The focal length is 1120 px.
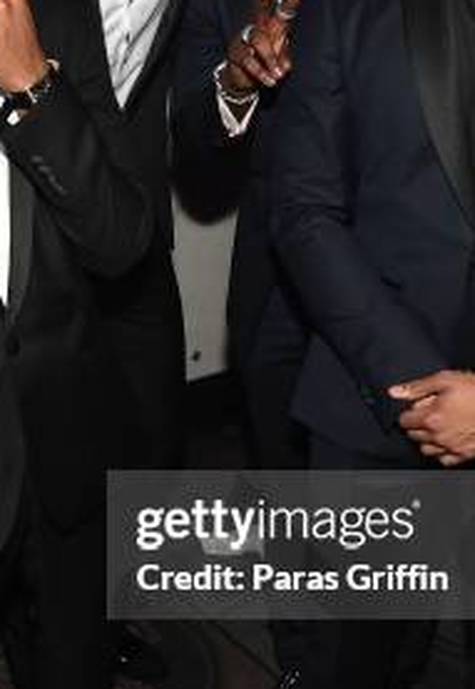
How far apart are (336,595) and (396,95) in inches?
35.5

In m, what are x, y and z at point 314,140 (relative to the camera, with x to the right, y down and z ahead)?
(0.13, -0.35, 1.92)

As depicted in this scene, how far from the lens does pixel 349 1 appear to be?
185 cm

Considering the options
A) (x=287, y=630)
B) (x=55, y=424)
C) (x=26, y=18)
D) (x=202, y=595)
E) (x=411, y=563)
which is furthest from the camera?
(x=202, y=595)

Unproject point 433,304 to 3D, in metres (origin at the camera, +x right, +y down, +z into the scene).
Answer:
(0.33, -0.07, 1.88)

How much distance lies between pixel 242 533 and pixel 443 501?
1389 millimetres

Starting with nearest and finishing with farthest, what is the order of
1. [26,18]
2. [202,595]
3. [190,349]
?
[26,18] < [202,595] < [190,349]

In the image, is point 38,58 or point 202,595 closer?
point 38,58

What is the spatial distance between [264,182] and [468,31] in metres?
0.69

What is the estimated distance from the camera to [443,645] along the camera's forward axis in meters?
3.03

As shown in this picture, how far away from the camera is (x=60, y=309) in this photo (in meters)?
1.80

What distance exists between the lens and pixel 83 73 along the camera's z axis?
6.18 ft

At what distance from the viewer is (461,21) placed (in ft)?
5.83

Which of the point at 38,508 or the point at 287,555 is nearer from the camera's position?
the point at 38,508

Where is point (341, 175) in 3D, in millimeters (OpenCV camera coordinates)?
(181, -294, 1934)

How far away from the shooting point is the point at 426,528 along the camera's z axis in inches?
84.1

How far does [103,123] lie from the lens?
6.26 feet

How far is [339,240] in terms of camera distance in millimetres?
1893

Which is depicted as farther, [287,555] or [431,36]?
[287,555]

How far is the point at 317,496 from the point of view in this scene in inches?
83.7

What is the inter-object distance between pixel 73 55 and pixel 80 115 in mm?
296

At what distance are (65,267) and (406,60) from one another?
2.10ft

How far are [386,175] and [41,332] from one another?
0.62 metres
